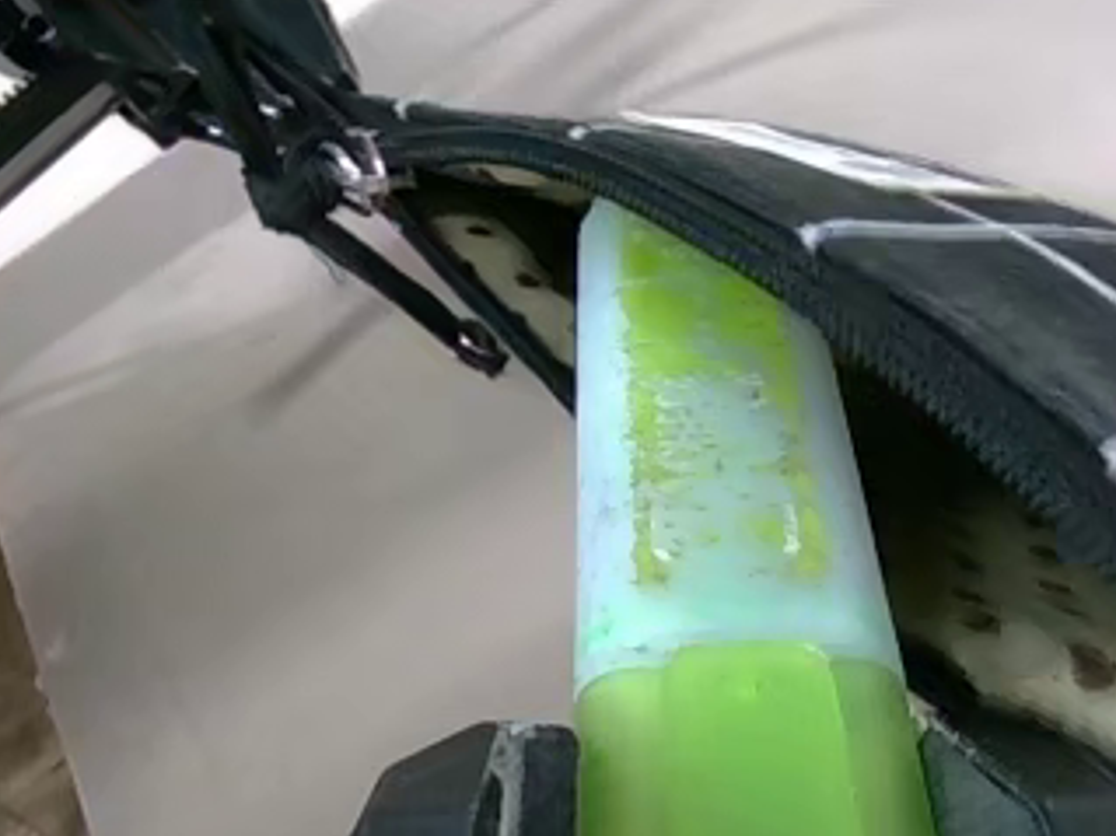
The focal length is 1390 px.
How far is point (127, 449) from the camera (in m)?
0.35
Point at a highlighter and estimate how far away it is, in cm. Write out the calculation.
Position in the image: (736, 655)
Opposite edges: (578, 697), (907, 692)
Apparent span = √((907 − 578)² + (697 − 692)²) = 329 px
Actual span ≈ 2.2 cm
Depth = focal length × actual span / apparent span = 1390 × 2.2 / 329 = 9.3 cm
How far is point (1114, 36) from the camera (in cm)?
26.4
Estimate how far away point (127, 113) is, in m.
0.27
